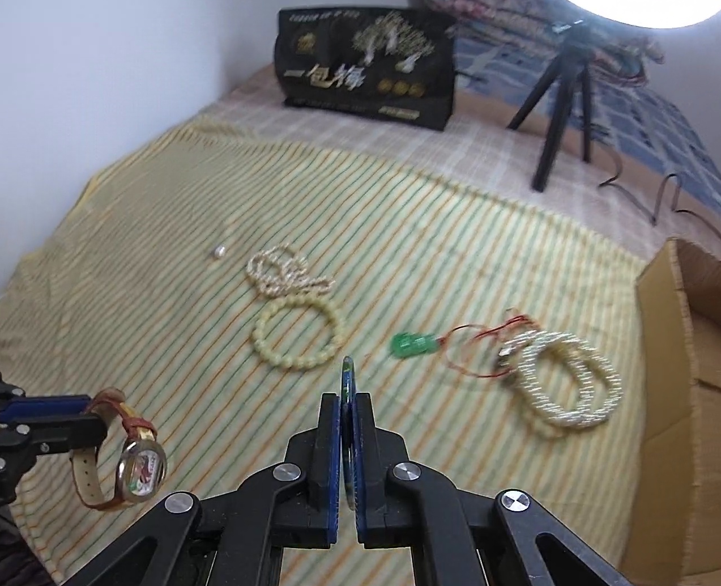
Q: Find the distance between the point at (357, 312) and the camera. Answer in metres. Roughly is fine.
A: 0.24 metres, roughly.
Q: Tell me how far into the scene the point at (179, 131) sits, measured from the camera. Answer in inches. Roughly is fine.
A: 15 inches, roughly.
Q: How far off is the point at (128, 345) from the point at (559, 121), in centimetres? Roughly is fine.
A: It's about 45 centimetres.
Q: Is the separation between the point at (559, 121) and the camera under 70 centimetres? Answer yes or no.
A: yes
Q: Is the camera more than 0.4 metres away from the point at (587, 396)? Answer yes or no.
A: no
